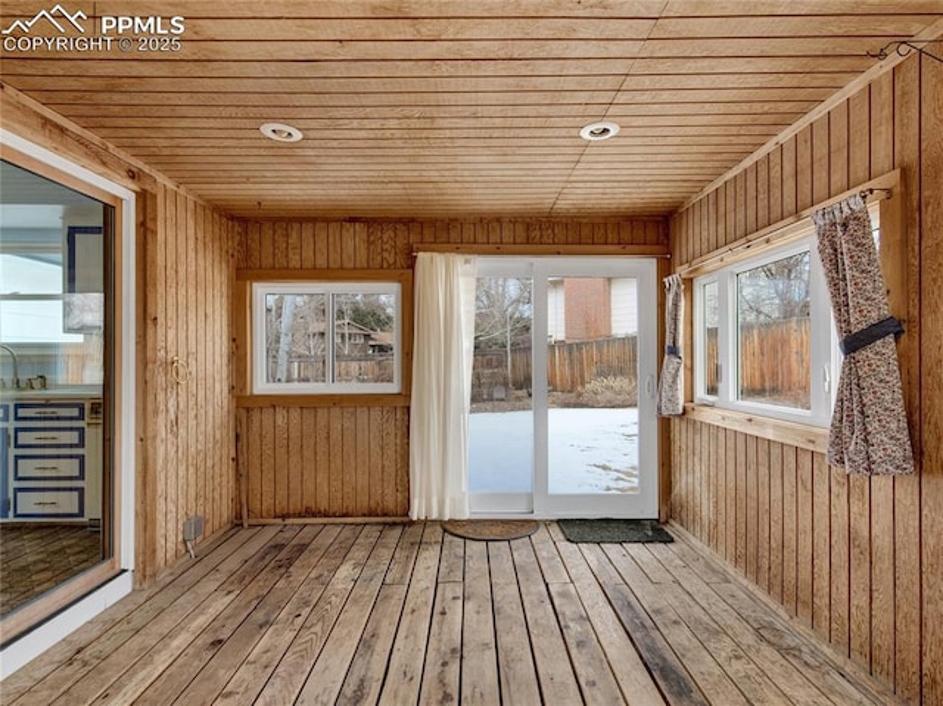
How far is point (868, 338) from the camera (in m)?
1.671
